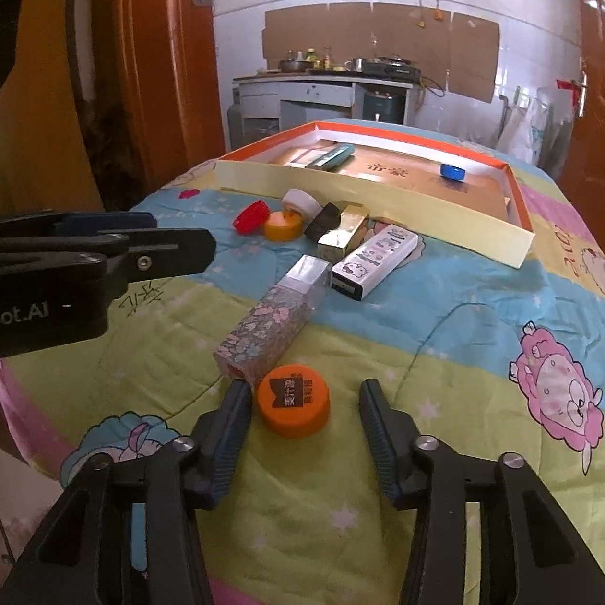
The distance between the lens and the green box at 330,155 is 31.0 cm.
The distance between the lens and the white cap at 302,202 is 21.4 cm.
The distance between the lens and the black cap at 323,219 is 20.3 cm.
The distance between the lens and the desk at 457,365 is 13.4 cm.
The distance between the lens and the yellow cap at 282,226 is 21.0 cm.
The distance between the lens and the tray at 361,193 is 22.2 cm.
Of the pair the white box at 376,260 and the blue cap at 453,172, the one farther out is the blue cap.
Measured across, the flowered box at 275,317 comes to 2.5 cm.
